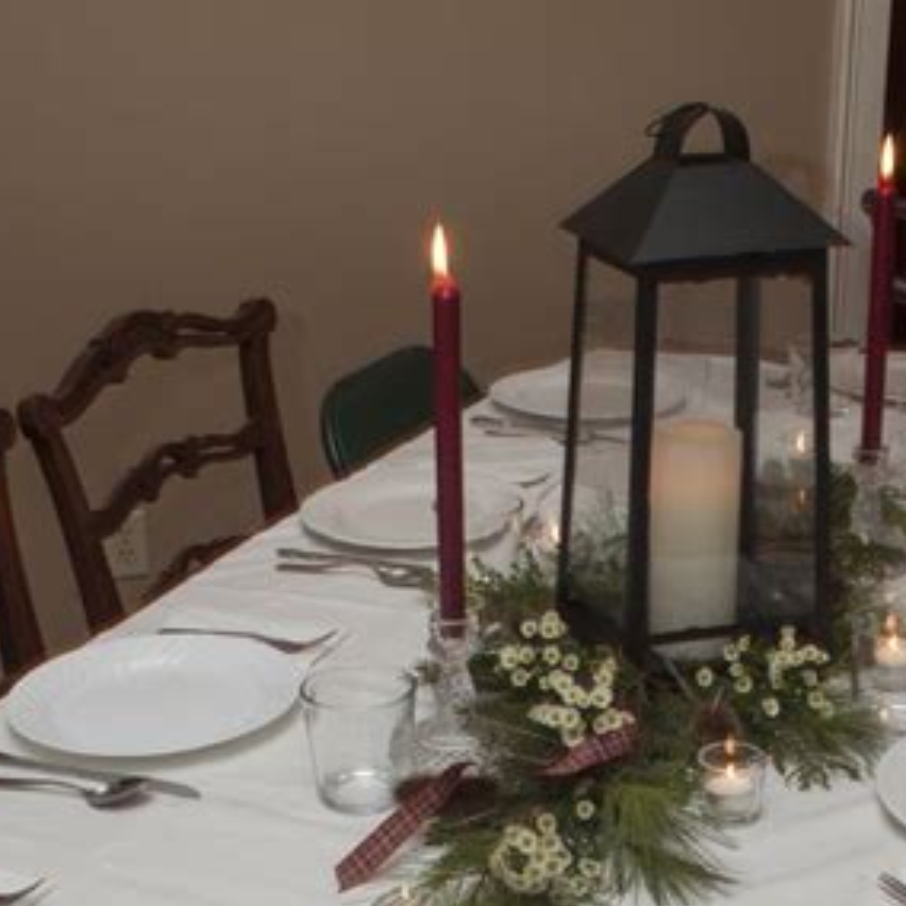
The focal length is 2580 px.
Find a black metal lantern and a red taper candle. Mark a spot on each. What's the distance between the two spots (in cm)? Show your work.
Black metal lantern: pixel (668, 467), depth ≈ 198.4 cm
Red taper candle: pixel (448, 425), depth ≈ 192.1 cm
Difference in the image plane ≈ 16.9 cm
Depth difference = 198.4 − 192.1 = 6.3 cm
Straight-line distance = √(difference in the image plane² + depth difference²) = √(16.9² + 6.3²) = 18.0 cm
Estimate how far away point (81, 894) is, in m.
1.848
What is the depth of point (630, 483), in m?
1.948
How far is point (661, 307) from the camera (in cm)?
187.5
